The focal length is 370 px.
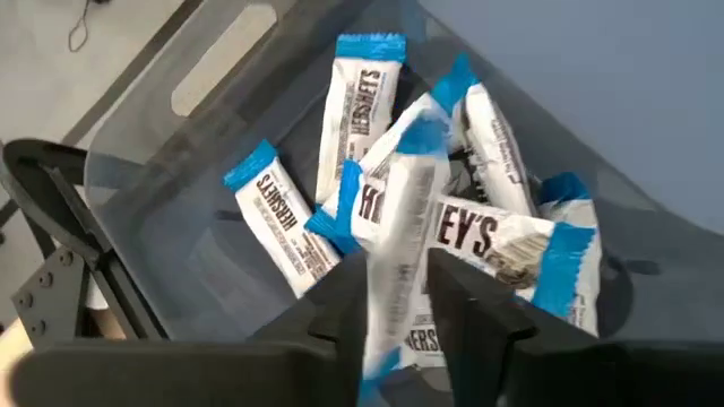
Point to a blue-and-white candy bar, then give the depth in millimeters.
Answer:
[395,244], 124 millimeters

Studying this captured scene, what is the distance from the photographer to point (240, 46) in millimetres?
196

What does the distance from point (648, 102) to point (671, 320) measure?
8.9 cm

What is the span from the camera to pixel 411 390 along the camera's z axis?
16.8 cm

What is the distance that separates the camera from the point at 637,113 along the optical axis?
0.504 ft

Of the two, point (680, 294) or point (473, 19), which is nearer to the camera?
point (680, 294)

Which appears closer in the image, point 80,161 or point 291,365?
point 291,365

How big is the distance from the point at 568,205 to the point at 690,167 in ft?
0.225

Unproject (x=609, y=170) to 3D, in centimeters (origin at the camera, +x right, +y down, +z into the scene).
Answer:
(10.4, -1.6, 15.4)

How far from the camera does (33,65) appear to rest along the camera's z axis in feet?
4.841

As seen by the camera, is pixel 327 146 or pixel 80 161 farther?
pixel 80 161

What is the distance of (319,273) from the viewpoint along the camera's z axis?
0.566ft

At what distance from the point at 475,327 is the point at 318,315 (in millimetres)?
31

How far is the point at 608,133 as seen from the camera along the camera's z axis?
15.6cm

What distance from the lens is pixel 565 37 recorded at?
0.165m

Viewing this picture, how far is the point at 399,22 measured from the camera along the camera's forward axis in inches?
7.41

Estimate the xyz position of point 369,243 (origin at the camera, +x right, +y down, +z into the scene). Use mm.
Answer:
(2, 13, 132)

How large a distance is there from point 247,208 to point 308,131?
0.166ft
